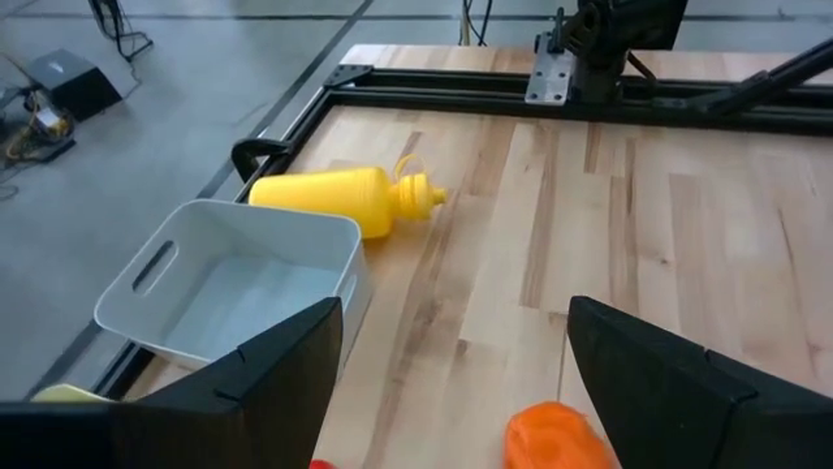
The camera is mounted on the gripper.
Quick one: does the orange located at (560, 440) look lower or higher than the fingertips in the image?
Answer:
The orange located at (560, 440) is lower in the image.
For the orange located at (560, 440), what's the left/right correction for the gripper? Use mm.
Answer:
Roughly 72mm to the right.
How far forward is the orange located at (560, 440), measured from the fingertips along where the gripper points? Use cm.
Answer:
Looks like 9.5cm.
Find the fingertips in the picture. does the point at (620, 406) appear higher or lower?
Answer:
The point at (620, 406) is lower in the picture.
